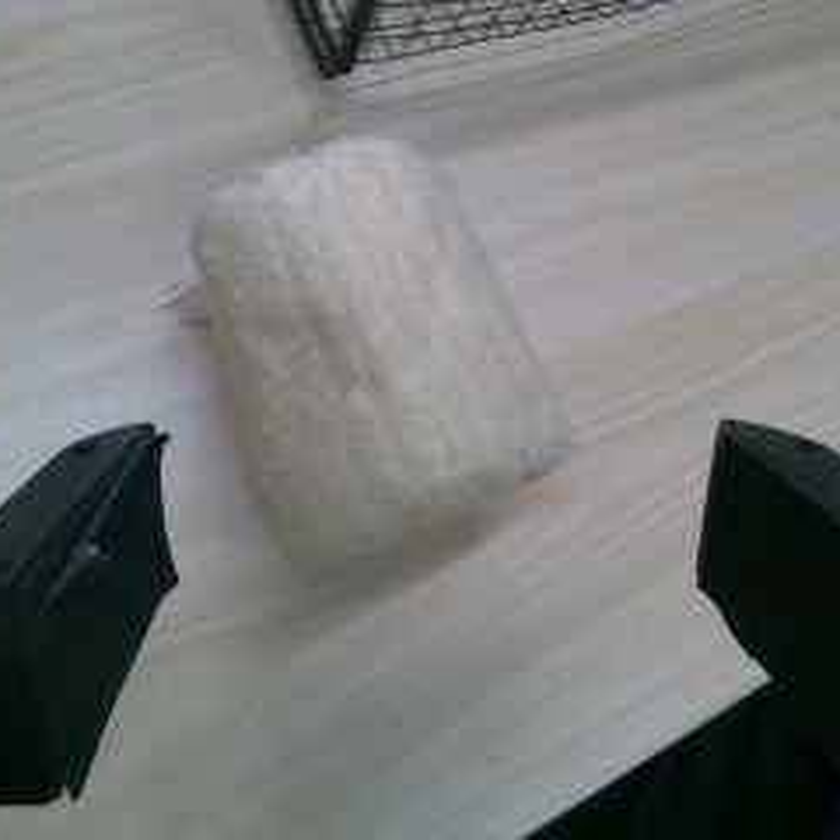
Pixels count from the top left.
the cream loofah sponge near [400, 407] grasp width = 6 centimeters
